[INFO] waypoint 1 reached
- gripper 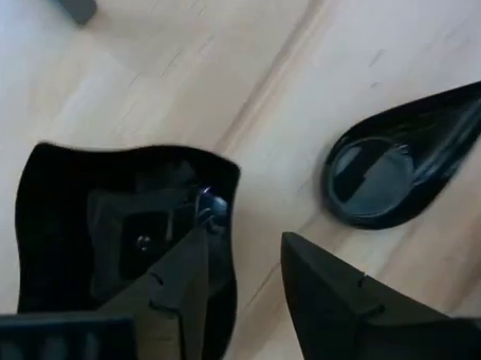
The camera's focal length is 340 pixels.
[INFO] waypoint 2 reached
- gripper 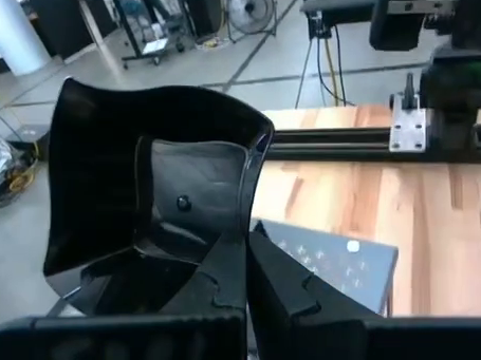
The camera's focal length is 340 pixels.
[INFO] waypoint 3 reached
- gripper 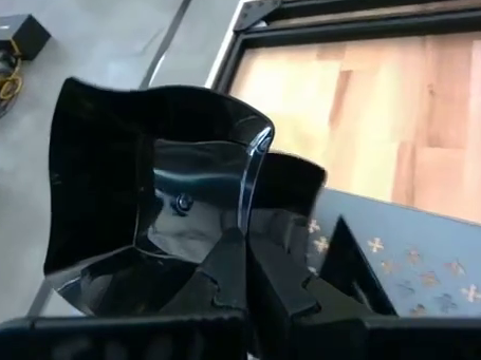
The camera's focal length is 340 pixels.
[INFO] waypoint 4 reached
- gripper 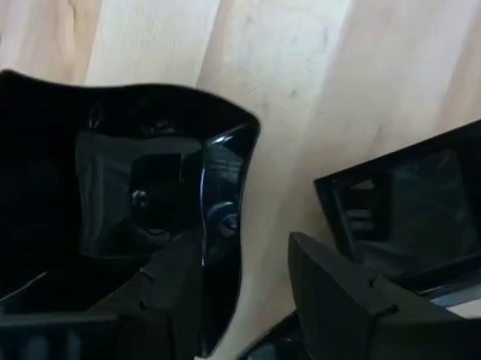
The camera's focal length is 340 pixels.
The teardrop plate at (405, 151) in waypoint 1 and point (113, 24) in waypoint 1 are 16 cm apart.
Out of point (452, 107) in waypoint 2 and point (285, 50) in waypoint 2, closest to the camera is point (452, 107) in waypoint 2.
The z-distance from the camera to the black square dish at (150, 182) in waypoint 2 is 15 cm.
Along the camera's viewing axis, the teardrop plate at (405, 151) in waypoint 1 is 17 cm out.
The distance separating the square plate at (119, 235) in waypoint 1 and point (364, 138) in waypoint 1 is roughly 13 cm.
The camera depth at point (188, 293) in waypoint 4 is 8 cm.
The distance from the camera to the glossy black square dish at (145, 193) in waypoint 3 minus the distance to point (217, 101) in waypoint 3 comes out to 2 cm.
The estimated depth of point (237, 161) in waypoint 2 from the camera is 13 cm.
